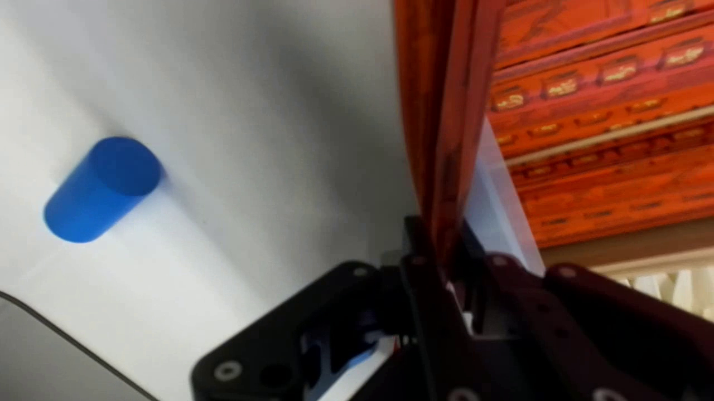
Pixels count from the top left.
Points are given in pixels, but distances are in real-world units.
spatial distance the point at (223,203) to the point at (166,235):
2.1 in.
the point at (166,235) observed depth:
8.9 in.
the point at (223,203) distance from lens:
7.9 in.
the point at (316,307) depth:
4.1 in.
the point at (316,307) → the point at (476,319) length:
2.3 in.
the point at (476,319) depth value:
5.2 in.
